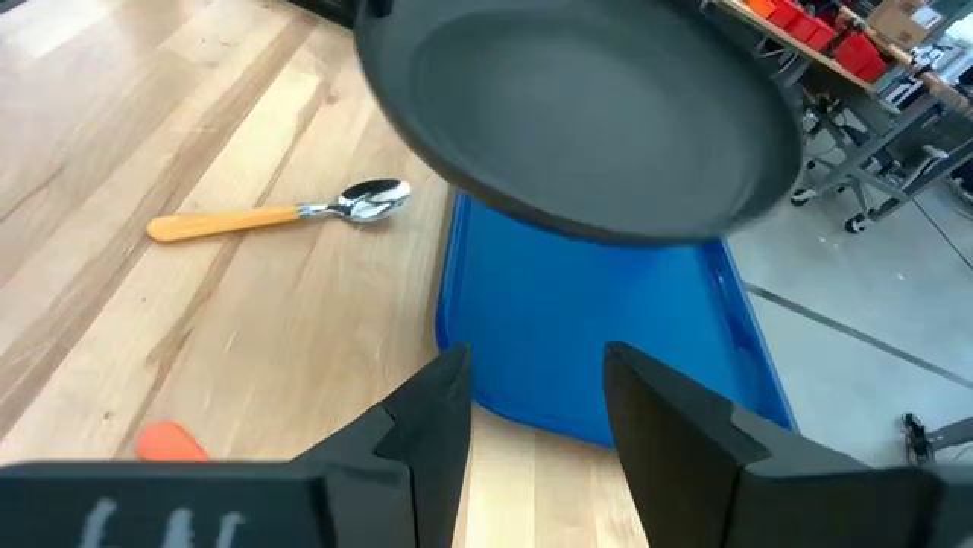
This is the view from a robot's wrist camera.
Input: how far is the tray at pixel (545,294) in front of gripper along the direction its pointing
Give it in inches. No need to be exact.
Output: 13
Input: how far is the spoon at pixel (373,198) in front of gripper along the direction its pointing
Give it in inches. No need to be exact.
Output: 12
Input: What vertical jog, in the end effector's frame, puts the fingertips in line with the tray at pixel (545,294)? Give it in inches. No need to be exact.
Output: 5 down
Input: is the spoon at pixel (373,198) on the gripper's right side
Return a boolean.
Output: false
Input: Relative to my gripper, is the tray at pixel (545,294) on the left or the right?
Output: right
